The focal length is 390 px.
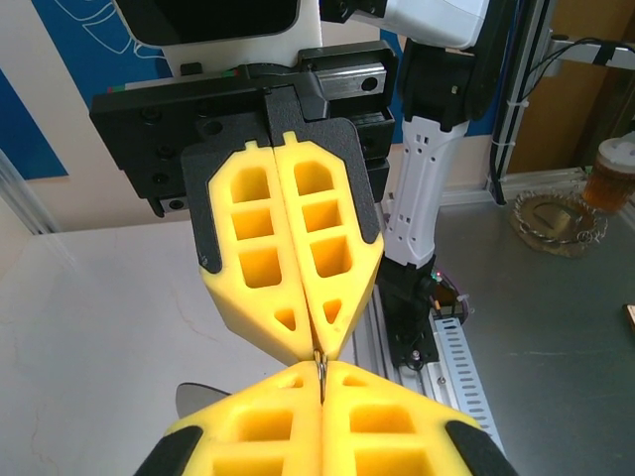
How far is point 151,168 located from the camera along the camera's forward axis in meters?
0.132

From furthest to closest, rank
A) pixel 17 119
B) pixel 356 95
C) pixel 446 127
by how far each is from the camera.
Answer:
pixel 17 119, pixel 446 127, pixel 356 95

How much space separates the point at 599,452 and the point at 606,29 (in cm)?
79.6

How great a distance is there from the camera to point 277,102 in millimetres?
118

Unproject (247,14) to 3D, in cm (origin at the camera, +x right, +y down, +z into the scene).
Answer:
(-1.8, -5.5, 9.6)

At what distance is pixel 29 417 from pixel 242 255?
0.683 metres

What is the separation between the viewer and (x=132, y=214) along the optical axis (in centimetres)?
90.2

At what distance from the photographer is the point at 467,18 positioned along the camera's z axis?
334mm

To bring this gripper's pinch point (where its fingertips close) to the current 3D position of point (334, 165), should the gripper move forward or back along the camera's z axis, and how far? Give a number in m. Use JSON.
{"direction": "forward", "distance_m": 0.019}

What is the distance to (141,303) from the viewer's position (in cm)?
71.5

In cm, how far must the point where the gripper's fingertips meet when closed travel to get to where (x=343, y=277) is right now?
2.7

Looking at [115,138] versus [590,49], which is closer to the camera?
[115,138]

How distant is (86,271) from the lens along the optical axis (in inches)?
31.15

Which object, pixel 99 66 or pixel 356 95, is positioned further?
pixel 99 66

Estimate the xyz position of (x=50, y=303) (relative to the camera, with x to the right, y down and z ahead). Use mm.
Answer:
(-511, 127, 737)

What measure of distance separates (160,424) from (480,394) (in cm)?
45.6

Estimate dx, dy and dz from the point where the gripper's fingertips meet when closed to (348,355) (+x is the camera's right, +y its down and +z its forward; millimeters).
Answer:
(46, 149, 514)

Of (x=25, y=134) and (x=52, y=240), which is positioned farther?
(x=52, y=240)

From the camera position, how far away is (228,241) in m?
0.104

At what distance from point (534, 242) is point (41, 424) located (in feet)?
2.853

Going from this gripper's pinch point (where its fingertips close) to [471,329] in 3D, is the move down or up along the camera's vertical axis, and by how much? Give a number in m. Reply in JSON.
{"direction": "down", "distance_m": 0.112}

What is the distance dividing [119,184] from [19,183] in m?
0.205

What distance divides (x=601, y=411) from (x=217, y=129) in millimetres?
623

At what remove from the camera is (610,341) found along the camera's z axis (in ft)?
1.902

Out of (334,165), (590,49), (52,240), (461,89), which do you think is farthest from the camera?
(52,240)

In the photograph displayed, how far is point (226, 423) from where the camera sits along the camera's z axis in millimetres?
66

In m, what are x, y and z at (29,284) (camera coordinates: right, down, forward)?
(-0.583, 0.094, 0.779)
